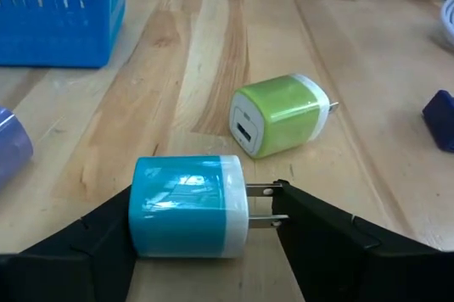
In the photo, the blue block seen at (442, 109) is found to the right of the gripper.
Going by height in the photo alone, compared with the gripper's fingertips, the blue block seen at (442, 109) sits higher.
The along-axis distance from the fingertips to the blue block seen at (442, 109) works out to 50mm.
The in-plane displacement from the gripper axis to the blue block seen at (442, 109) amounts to 126mm right and 25mm up.
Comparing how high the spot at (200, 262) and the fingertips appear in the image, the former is lower.
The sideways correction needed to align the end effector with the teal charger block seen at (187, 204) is 10mm left.
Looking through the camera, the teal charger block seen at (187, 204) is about 80mm away.
